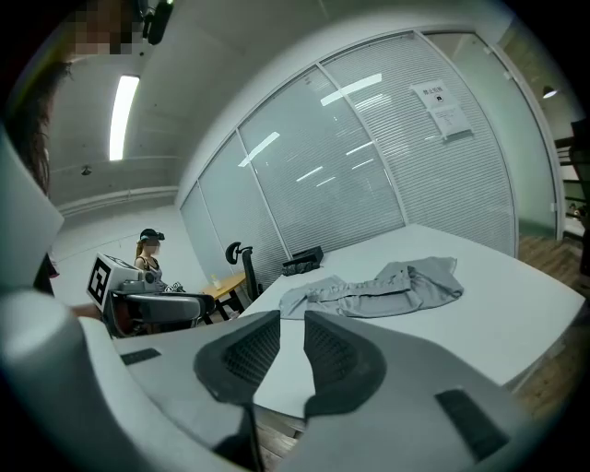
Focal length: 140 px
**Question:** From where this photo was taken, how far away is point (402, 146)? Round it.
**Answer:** approx. 73 centimeters

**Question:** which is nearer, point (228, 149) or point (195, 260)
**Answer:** point (228, 149)

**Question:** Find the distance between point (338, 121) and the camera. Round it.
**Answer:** approx. 87 centimeters

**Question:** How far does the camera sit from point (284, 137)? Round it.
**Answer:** approx. 109 centimeters

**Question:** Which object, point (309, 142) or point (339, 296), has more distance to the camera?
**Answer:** point (309, 142)

